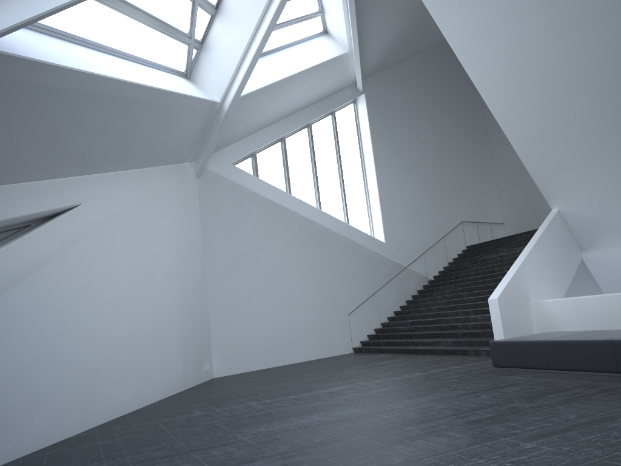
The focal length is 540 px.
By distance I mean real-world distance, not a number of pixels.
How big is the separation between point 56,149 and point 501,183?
2176cm

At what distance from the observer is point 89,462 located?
599 centimetres

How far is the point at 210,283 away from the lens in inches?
586

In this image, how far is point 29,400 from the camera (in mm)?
7030

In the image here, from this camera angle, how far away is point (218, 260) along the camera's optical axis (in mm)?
15187

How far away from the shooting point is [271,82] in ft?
50.3

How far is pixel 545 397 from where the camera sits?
264 inches

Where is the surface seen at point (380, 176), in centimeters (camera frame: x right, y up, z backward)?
(267, 216, -2046)

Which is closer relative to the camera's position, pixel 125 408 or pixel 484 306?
pixel 125 408

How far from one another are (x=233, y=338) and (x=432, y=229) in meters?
10.4

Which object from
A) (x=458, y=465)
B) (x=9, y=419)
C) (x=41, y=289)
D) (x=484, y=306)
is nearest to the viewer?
(x=458, y=465)

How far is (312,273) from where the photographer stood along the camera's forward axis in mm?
17341

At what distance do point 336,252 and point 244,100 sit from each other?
613 cm

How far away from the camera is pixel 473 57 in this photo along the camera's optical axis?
42.6 feet

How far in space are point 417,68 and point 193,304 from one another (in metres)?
15.3

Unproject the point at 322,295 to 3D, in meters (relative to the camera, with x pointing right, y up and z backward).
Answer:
(0.40, -2.02, -17.46)

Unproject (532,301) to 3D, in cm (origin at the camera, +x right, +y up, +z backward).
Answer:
(543, -168, -1315)

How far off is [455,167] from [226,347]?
14.0 metres

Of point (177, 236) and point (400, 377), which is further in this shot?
point (177, 236)

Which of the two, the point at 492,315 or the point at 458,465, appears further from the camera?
the point at 492,315

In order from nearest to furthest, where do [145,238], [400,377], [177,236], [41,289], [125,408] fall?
[41,289], [125,408], [400,377], [145,238], [177,236]

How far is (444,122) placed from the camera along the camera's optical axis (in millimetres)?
23990

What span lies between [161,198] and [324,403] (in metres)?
6.57
